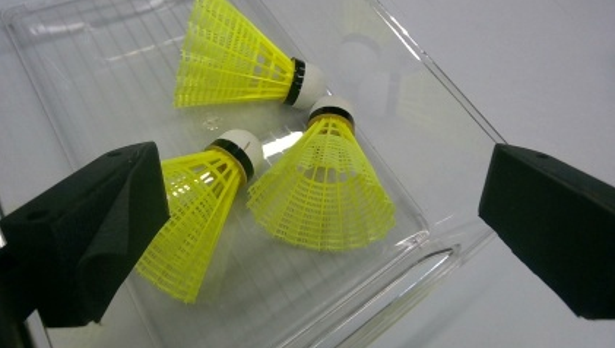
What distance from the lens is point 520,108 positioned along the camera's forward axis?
23.4 cm

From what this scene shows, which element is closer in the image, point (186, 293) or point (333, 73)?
point (186, 293)

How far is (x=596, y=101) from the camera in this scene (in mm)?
250

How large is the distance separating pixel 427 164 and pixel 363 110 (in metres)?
0.054

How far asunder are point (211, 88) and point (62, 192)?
0.105m

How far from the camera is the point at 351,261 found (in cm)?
16.9

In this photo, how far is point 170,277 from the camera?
0.442 feet

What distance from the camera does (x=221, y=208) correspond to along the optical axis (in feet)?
0.477

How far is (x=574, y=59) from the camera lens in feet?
0.871

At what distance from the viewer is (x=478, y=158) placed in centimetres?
20.9

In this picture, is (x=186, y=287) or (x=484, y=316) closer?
(x=186, y=287)

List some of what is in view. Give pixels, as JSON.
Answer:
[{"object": "clear tray", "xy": [437, 98]}]

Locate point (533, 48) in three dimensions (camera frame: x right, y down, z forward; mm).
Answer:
(189, -104, 262)

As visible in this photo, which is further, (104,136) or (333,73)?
(333,73)

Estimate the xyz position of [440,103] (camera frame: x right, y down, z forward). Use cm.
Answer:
(9.4, -5.0, 22.2)

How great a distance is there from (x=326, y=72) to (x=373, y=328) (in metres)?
0.159

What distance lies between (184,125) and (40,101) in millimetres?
79

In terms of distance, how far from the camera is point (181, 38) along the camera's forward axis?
0.680 feet
